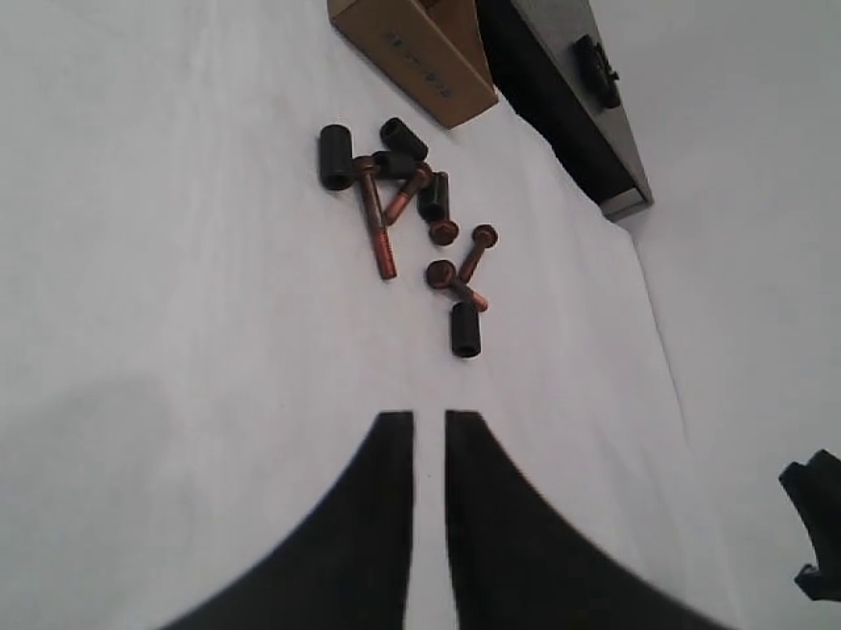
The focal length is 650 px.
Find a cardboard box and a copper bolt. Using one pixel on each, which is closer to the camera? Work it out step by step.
Cardboard box: pixel (425, 45), depth ≈ 45.6 cm
Copper bolt: pixel (363, 164), depth ≈ 37.7 cm
Comparison: 37.7 < 45.6
Closer: copper bolt
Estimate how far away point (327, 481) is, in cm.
28.2
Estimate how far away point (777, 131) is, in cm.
90.7
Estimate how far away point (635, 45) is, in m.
1.11
